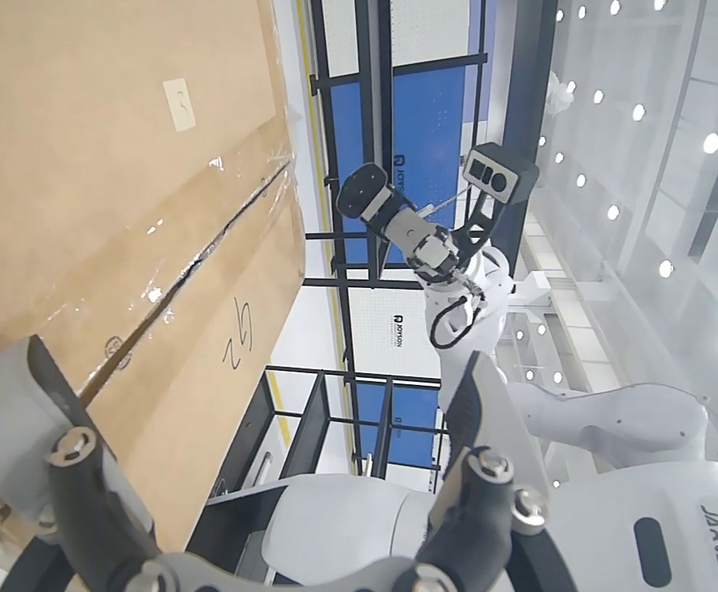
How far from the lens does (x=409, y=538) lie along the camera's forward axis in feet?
1.501

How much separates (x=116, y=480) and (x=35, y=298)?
75 mm

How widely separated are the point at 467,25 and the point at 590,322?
3.668 meters

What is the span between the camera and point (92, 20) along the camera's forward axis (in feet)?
0.412

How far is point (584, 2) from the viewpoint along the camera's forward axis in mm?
4898

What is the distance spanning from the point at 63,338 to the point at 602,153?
5.985 m

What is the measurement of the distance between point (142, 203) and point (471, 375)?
14.9 cm

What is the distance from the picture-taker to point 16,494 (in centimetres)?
6.4

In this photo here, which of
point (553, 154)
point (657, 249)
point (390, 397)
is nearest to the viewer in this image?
point (390, 397)

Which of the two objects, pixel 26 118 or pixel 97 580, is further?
pixel 26 118

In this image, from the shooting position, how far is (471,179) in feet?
1.406

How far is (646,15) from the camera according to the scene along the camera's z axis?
430.6 cm

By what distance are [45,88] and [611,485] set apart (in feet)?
1.923

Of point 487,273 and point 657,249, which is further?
point 657,249

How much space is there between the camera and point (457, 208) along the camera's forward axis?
310.1 centimetres

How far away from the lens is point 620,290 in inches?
191.53

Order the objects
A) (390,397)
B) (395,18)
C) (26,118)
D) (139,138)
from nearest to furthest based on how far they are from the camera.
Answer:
1. (26,118)
2. (139,138)
3. (390,397)
4. (395,18)

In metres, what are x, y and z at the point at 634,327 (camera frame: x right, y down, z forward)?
(2.989, 0.357, 4.562)

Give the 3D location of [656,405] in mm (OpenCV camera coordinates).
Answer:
(393, 144, 540)

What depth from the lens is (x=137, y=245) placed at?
15.2cm

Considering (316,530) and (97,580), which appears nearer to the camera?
(97,580)

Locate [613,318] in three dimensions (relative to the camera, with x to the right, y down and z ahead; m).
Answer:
(2.863, 0.265, 4.725)

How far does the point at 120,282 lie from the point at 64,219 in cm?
3.2
